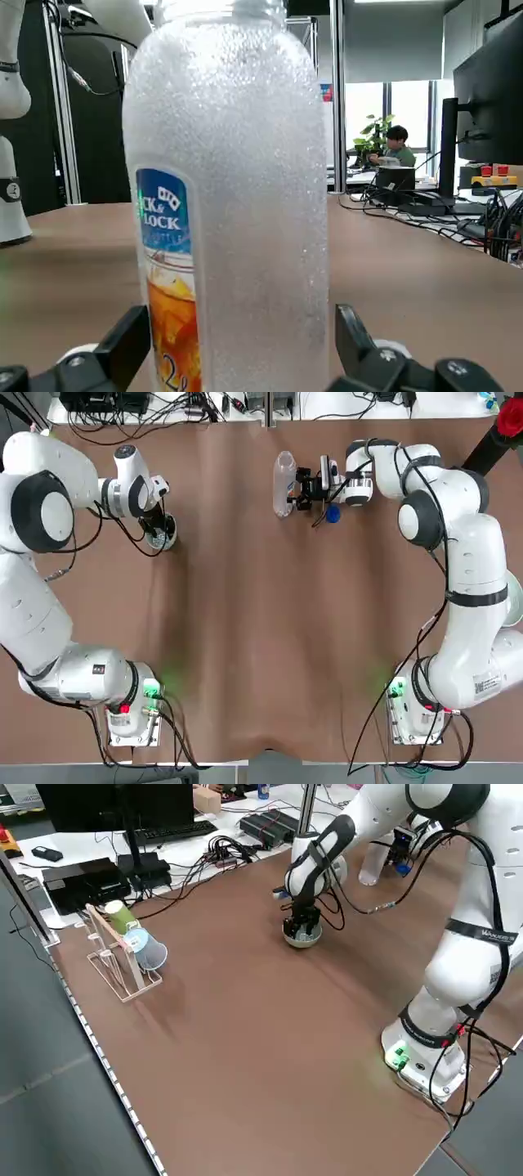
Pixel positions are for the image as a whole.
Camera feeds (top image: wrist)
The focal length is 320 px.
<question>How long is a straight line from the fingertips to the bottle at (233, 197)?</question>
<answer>About 6.9 centimeters.</answer>
